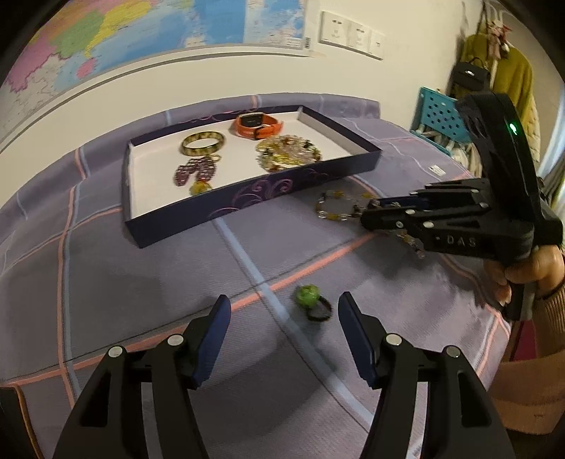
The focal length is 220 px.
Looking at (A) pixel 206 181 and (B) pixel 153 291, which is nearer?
(B) pixel 153 291

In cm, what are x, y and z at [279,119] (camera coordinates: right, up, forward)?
(-0.7, 21.6, 33.2)

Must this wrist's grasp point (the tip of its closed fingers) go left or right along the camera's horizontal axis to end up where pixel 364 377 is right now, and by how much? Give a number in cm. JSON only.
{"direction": "right", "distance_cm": 3.2}

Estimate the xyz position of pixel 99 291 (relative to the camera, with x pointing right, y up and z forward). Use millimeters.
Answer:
(-145, -38, 122)

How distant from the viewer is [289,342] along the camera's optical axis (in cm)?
12.2

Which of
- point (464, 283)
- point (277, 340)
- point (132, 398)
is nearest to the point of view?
point (132, 398)

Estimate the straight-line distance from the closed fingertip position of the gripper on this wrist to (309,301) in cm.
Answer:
1.7

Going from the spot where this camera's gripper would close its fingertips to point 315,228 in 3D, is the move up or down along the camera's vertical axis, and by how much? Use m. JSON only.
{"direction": "up", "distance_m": 0.048}

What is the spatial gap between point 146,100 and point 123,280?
0.312m

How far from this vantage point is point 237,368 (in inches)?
4.25

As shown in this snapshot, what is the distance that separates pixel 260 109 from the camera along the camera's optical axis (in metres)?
0.306

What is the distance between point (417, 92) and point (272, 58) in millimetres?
683

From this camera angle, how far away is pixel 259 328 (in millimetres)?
126

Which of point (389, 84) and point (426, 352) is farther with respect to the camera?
point (389, 84)

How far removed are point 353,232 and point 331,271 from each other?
49 mm

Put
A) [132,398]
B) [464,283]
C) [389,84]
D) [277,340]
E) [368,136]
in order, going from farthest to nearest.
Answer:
[389,84], [368,136], [464,283], [277,340], [132,398]

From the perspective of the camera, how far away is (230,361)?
0.110 m

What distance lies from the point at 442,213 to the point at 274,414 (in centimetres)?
16.8

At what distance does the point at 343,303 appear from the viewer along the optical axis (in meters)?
0.110

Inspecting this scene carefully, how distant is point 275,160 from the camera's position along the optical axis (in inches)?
9.72

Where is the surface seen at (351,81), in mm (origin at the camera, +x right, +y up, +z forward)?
(183, 437, 439)

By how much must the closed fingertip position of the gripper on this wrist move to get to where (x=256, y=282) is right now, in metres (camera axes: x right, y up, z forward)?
(-0.018, 0.008, 0.017)

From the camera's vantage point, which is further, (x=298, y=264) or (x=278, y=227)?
(x=278, y=227)

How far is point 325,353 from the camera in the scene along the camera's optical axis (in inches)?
4.65

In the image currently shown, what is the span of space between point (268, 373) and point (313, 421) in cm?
4.0

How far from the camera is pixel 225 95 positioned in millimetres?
326

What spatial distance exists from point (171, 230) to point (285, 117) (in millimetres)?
292
